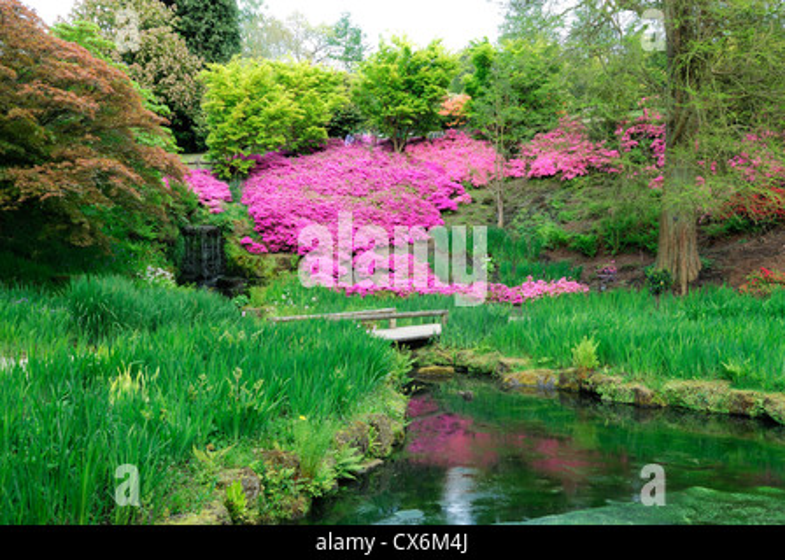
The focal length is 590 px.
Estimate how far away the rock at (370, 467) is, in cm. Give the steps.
Edge pixels: (357, 472), (382, 459)
Physical size ≈ 23.1 cm
Size in pixels = √((382 - 357)² + (472 - 459)²) = 28 px
Distance from the camera = focal length × physical size / size in pixels = 590 × 23.1 / 28 = 486.8 cm
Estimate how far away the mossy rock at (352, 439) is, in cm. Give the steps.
Edge pixels: (335, 437), (369, 437)
Physical size ≈ 27.3 cm
Size in pixels = 369 - 335 = 34 px
Distance from the camera = focal length × physical size / size in pixels = 590 × 27.3 / 34 = 473.7 cm
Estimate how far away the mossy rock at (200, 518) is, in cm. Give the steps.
Edge pixels: (159, 523), (231, 522)
Physical size ≈ 39.3 cm
Size in pixels = √((231 - 159)² + (523 - 522)²) = 72 px
Distance from the camera = focal length × physical size / size in pixels = 590 × 39.3 / 72 = 322.0 cm
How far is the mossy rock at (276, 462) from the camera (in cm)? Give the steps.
Edge pixels: (257, 453), (299, 466)
Physical size ≈ 29.4 cm
Size in pixels = √((299 - 257)² + (466 - 453)²) = 44 px
Distance from the camera = focal length × physical size / size in pixels = 590 × 29.4 / 44 = 394.2 cm
